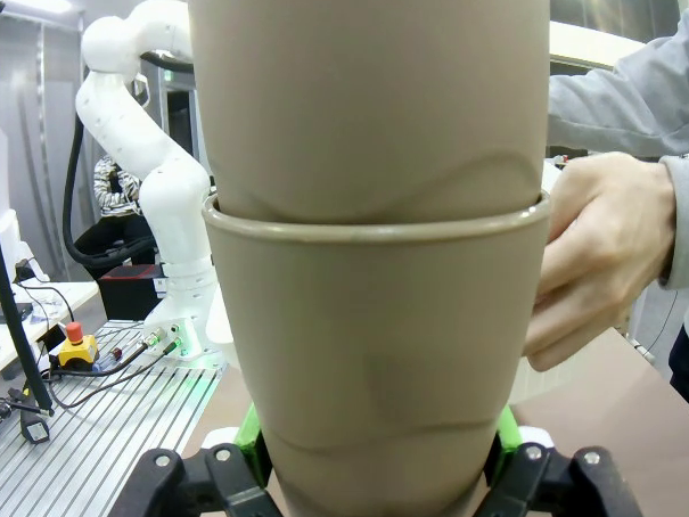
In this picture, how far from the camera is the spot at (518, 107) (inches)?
~2.4 inches

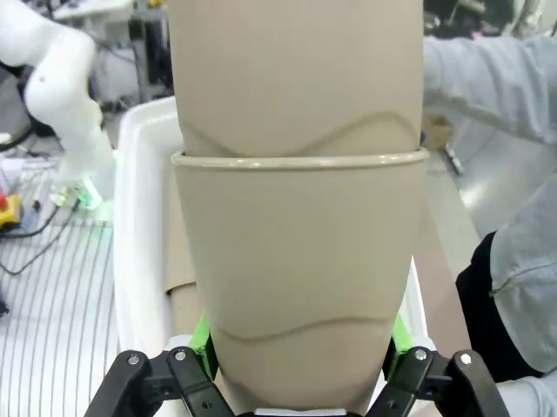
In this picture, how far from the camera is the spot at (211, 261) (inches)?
~3.1 inches

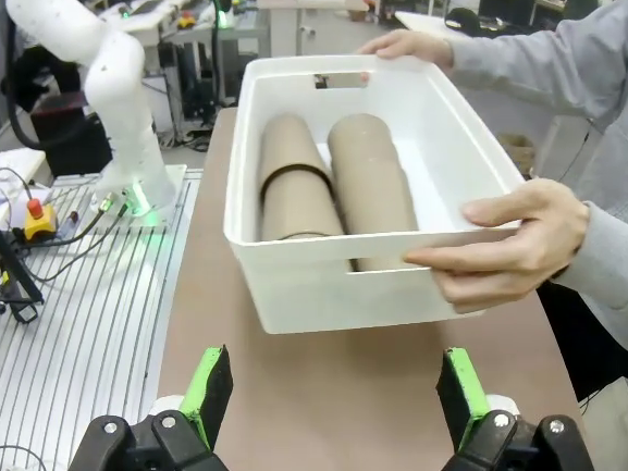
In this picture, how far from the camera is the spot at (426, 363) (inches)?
~19.9 inches

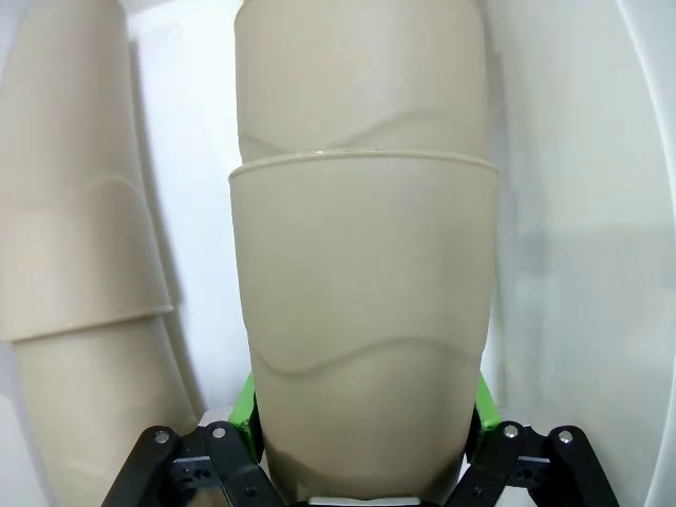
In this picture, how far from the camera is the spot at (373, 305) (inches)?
~2.8 inches

